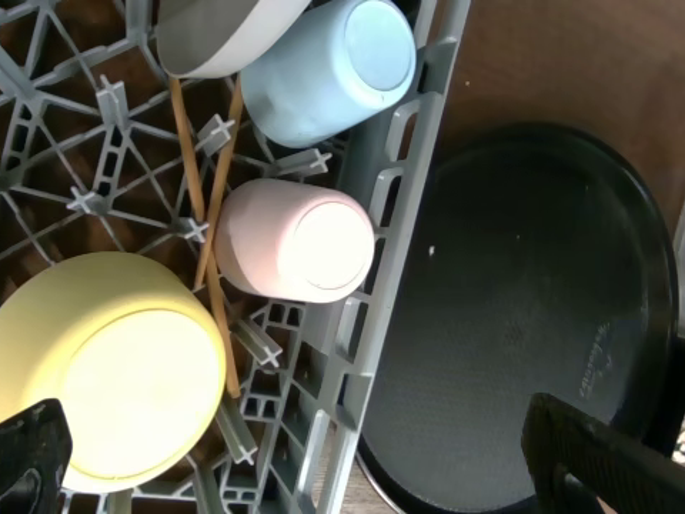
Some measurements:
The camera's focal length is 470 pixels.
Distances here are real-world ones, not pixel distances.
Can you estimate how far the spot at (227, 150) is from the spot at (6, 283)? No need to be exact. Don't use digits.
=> one hundred fifty-three millimetres
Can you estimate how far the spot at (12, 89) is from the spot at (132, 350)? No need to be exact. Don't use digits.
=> one hundred sixty-one millimetres
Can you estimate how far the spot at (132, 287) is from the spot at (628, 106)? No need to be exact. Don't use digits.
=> four hundred seventy-nine millimetres
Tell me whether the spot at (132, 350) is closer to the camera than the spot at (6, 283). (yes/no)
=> yes
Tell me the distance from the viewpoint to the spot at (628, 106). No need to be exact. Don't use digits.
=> four hundred sixty-six millimetres
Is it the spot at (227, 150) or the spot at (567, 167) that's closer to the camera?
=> the spot at (227, 150)
